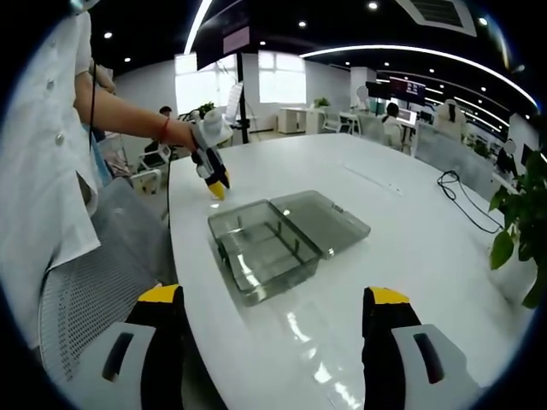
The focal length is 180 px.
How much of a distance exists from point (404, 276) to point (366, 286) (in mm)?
79

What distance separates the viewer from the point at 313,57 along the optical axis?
14.036ft

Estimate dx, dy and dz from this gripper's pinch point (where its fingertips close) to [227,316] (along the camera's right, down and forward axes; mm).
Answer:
(-63, 75, 69)

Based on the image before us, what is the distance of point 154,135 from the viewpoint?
0.948 ft

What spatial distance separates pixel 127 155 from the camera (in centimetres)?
339.6

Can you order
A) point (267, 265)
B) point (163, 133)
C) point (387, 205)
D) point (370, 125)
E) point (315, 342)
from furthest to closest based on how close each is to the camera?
point (370, 125)
point (387, 205)
point (163, 133)
point (267, 265)
point (315, 342)

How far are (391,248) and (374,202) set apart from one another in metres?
0.166

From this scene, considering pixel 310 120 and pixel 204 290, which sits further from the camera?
pixel 310 120

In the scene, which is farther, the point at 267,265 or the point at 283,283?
the point at 267,265

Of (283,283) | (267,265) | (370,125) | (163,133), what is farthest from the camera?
(370,125)

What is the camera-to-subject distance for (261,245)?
11.86 inches

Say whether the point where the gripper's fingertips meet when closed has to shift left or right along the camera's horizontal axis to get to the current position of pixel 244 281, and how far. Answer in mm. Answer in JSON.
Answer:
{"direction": "left", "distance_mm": 46}

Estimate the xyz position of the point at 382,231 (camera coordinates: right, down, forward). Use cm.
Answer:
(21.9, 4.5, 31.8)

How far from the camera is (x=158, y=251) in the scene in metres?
0.278

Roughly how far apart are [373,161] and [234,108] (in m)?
0.780

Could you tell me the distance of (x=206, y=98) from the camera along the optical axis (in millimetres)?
3942

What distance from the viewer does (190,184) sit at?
1.712 feet

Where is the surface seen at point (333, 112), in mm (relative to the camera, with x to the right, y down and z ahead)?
(1219, -1982, 3187)

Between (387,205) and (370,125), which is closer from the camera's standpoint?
(387,205)

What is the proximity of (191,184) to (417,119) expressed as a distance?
2952 millimetres

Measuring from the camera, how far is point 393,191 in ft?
1.494

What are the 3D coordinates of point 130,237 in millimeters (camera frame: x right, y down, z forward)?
(-237, 46, 226)

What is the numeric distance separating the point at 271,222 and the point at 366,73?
20.400 feet

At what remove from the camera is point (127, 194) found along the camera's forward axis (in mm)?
252

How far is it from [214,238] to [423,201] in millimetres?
567

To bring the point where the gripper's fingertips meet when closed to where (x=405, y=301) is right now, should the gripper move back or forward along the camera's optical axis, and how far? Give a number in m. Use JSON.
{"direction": "back", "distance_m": 0.055}

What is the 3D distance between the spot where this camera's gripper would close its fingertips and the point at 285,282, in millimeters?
96
